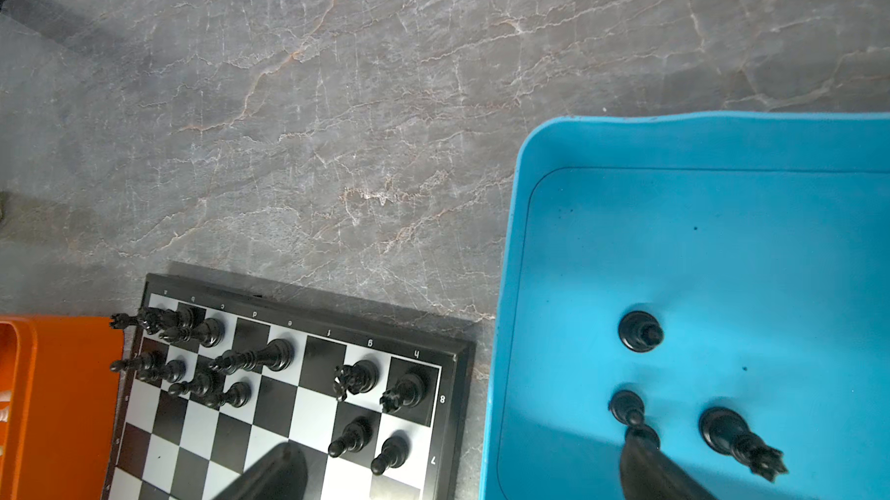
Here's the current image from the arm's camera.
**Where should a highlight box go to cover the board seen at [184, 447], left or right?**
left

**A person stands in front of the camera, facing it. Which of their hands, left or right, is nearer to the blue tray seen at [762, 228]?**
left

**In a horizontally flipped, selfie-style version of this photo, is the blue tray seen at [762, 228] on the left or right?**
left

